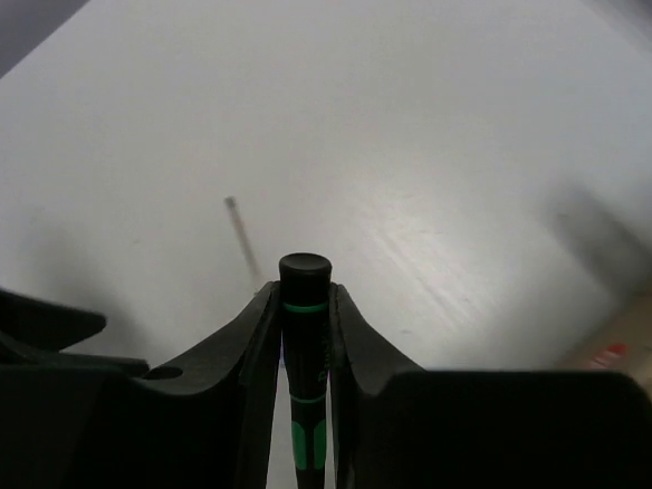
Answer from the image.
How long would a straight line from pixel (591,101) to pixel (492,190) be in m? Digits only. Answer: 0.125
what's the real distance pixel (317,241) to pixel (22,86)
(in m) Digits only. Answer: 0.373
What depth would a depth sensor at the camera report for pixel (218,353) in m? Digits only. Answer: 0.087
